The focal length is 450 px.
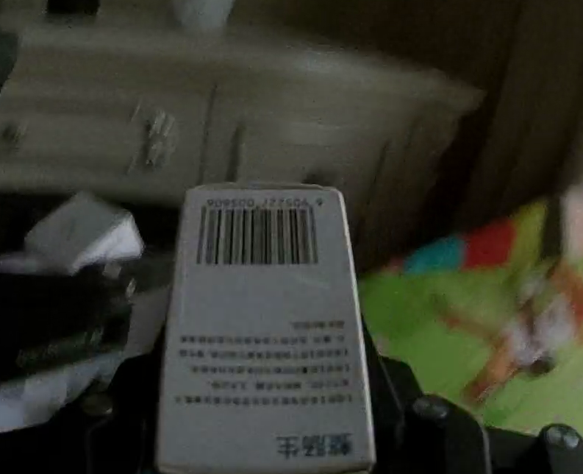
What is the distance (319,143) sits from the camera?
1.753 feet

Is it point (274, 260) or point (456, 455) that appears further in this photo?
point (274, 260)

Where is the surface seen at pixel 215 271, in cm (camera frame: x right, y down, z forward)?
(-1.6, 0.7, 9.3)

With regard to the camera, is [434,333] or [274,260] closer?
[274,260]

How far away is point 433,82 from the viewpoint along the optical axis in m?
0.53

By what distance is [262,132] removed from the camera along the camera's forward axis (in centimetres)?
50.5

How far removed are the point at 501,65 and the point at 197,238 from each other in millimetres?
596

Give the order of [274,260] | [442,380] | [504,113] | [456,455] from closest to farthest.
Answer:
[456,455]
[274,260]
[442,380]
[504,113]

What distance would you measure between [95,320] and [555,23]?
1.986 ft

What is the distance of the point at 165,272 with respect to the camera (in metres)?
0.19

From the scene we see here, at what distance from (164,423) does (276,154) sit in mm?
467

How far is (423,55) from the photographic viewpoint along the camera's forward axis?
690 millimetres

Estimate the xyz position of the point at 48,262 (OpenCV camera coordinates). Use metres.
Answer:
(-0.101, 0.012, 0.171)

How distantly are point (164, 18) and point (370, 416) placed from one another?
53.7 cm

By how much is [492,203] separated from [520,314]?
191 millimetres

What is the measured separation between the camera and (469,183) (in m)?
0.60

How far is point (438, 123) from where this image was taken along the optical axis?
22.74 inches

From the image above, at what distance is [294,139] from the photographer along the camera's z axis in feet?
1.71

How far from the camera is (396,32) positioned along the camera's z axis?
761 millimetres

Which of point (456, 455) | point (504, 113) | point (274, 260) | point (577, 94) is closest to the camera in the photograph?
point (456, 455)

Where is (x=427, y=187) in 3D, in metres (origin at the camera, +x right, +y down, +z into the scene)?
(0.196, -0.069, 0.631)

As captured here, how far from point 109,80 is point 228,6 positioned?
176mm
